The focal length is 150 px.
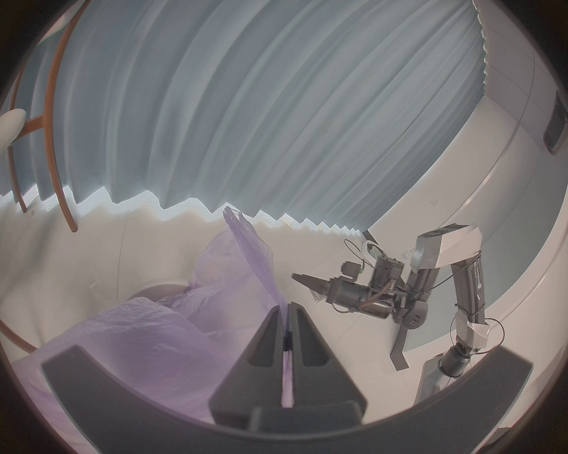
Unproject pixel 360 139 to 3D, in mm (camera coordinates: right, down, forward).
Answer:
(422, -490, 726)

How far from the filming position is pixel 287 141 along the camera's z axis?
0.577 meters

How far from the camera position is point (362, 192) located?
43.12 inches

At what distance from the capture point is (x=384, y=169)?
965 mm

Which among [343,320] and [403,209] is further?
[403,209]

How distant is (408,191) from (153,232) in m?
2.346

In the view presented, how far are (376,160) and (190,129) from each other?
103.9cm

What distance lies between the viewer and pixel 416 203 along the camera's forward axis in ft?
4.855

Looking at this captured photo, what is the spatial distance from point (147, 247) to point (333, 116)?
0.912 metres

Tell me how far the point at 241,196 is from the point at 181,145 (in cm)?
39.1

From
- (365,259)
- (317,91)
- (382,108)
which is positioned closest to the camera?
(317,91)

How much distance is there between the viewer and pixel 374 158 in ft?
2.843

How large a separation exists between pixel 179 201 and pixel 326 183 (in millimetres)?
794

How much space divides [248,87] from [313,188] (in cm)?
64.2

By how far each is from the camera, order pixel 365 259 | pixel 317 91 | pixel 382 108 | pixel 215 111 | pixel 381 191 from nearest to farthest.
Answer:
pixel 215 111 < pixel 317 91 < pixel 382 108 < pixel 381 191 < pixel 365 259

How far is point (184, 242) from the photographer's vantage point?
52.2cm

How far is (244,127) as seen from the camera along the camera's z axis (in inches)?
18.25

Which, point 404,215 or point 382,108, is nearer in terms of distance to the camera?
point 382,108

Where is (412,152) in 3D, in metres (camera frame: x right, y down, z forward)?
(1.050, -0.614, 0.946)

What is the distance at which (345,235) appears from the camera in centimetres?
151.5

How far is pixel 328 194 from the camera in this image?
3.328 feet

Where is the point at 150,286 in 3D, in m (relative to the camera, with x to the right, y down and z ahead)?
(-0.220, 0.098, 0.193)
